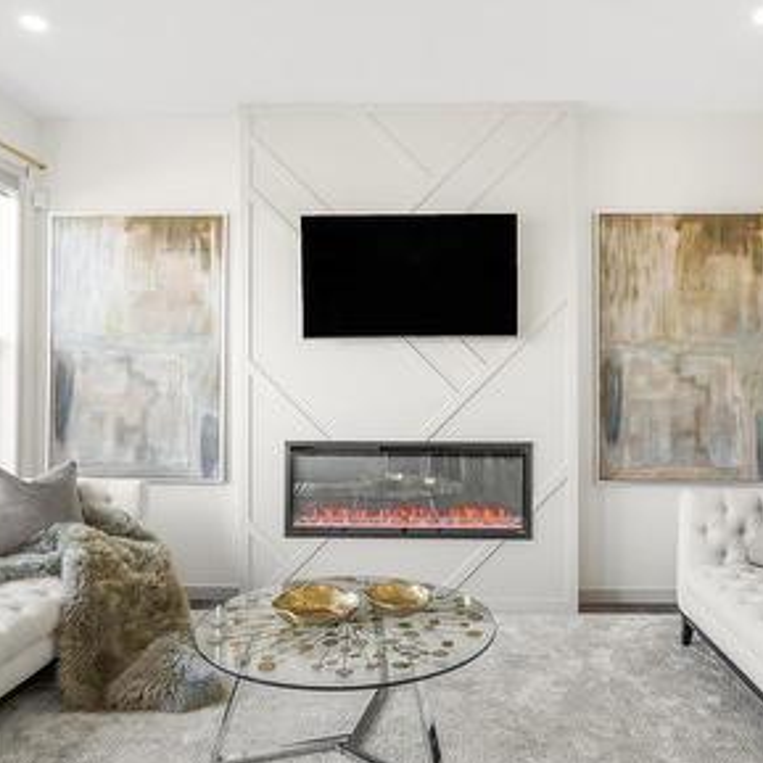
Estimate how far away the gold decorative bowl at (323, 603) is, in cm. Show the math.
Endpoints: (272, 603), (363, 603)
Actual span ~ 31.4 cm
Span in the image = 363 - 272 = 91 px
Focal length ~ 670 px
Depth = focal length * actual span / span in the image = 670 * 31.4 / 91 = 231.2 cm
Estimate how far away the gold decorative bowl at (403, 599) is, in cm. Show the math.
Endpoints: (365, 596), (433, 596)
Actual span ~ 23.6 cm
Span in the image = 433 - 365 = 68 px
Depth = focal length * actual span / span in the image = 670 * 23.6 / 68 = 232.5 cm
